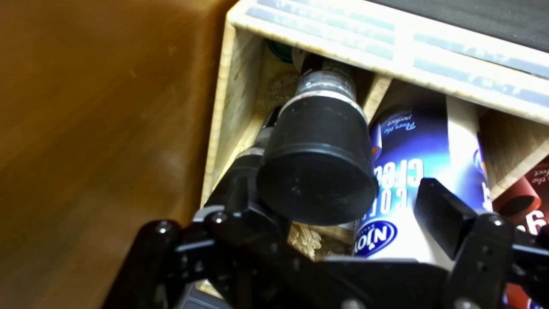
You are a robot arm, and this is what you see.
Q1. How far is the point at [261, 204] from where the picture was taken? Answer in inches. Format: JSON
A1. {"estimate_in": 7.5}

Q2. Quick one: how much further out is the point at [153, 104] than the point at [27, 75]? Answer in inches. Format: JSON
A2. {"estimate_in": 2.7}

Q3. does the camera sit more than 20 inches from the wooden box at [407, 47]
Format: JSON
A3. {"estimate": false}

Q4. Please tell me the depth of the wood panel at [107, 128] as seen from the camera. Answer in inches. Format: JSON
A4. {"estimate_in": 4.8}

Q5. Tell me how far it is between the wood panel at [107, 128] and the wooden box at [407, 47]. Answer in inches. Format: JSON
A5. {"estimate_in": 6.7}

